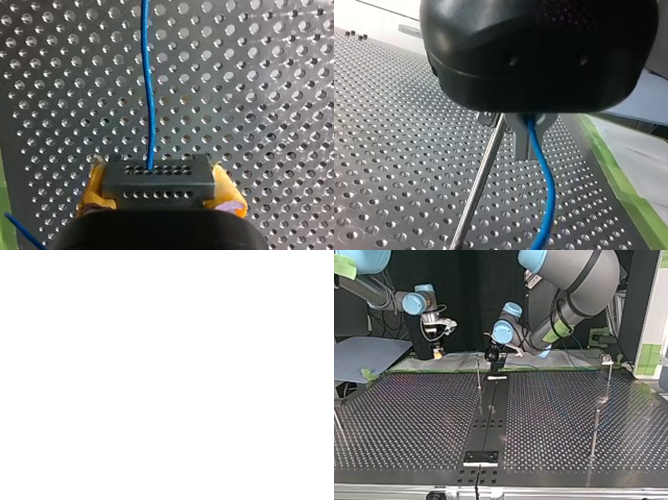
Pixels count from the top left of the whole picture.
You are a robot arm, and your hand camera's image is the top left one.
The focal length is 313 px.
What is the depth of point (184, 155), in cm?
31.8
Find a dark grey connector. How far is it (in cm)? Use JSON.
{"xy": [158, 182], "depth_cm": 11.4}
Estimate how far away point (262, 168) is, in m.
0.314
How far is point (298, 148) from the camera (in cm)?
30.6
